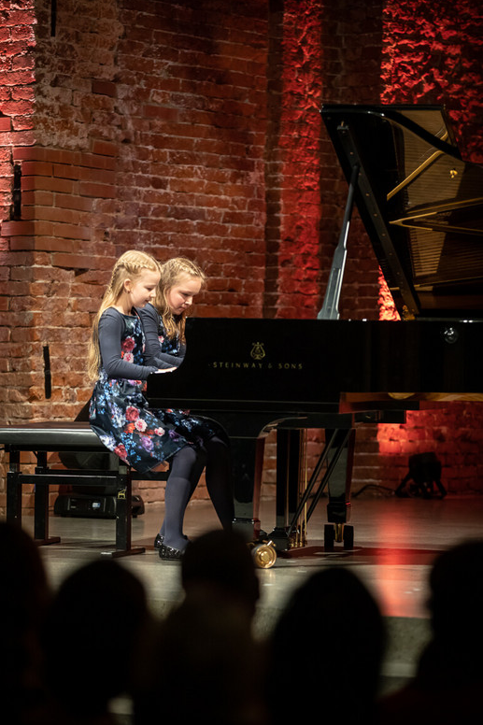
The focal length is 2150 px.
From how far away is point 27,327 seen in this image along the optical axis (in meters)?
12.3

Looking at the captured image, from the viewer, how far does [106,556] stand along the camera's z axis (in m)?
8.42

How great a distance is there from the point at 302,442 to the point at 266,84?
553cm

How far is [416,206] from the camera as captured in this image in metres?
8.82

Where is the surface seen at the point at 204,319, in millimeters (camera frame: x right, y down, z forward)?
(-139, -161, 7993)

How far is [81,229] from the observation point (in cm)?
1259

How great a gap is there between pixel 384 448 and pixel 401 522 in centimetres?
293

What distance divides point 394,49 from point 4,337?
356 centimetres

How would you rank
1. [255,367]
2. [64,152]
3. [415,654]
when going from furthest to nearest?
[64,152] > [255,367] > [415,654]

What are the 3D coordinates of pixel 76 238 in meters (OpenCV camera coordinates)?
(-0.96, -0.72, 12.53)

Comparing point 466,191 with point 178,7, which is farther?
point 178,7

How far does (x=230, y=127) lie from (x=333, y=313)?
222 inches

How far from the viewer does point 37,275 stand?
40.1 ft

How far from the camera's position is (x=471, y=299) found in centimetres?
922

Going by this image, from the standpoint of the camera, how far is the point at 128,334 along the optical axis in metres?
8.99

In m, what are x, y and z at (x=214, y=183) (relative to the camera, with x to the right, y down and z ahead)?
(-0.17, -1.13, 13.61)

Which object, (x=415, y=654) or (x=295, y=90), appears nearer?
(x=415, y=654)

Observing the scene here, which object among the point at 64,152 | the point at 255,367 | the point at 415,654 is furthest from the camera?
the point at 64,152

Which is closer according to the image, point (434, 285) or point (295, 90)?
point (434, 285)

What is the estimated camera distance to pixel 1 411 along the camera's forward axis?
1240cm

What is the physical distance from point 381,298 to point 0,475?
3.25 meters

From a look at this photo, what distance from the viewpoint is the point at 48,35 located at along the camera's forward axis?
12.1m

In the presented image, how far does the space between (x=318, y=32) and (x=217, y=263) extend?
1.81 meters
